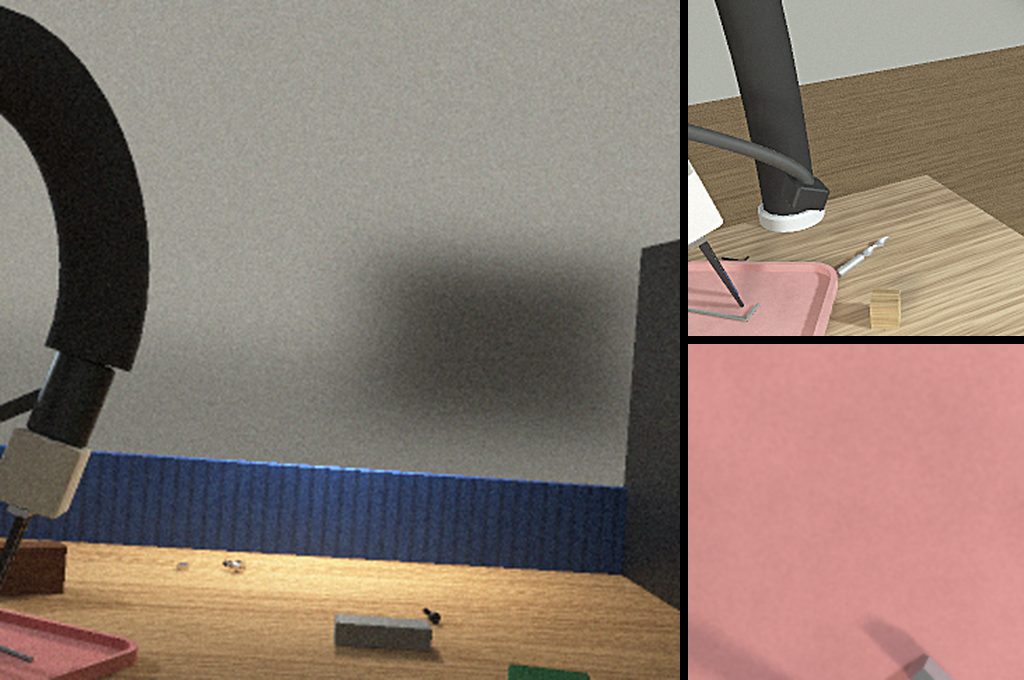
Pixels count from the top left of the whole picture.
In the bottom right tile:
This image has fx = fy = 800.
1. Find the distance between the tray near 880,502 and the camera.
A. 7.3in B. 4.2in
B. 4.2in
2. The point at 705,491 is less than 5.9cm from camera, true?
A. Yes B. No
B. No
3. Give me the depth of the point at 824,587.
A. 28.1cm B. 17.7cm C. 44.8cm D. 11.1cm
D. 11.1cm
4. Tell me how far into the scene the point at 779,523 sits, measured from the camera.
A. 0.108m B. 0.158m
A. 0.108m
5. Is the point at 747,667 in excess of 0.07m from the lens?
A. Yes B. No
A. Yes
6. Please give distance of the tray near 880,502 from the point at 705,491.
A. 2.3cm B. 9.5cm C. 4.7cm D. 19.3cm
A. 2.3cm
